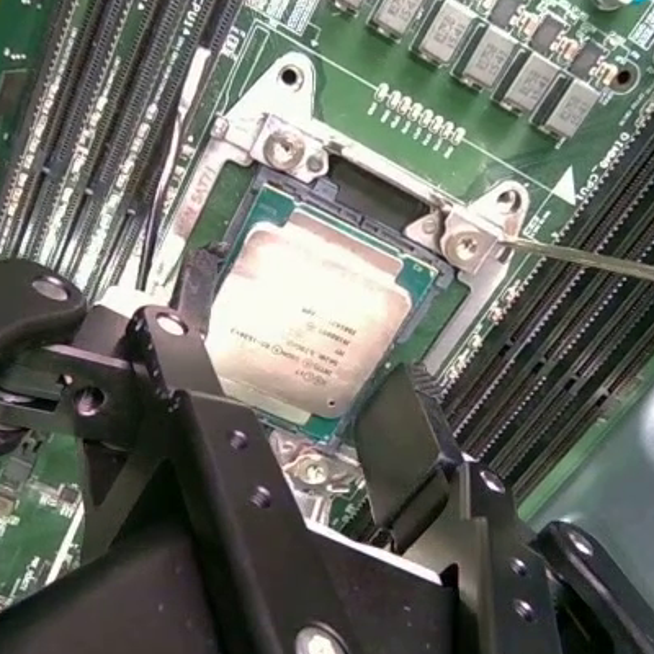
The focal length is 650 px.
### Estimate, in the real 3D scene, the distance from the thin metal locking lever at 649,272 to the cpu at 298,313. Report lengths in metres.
0.072 metres

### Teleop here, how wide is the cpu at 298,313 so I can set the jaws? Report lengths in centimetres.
4.3 centimetres

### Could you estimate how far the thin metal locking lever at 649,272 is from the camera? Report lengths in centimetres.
10.5 centimetres

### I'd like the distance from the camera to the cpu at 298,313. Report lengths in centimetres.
15.2 centimetres

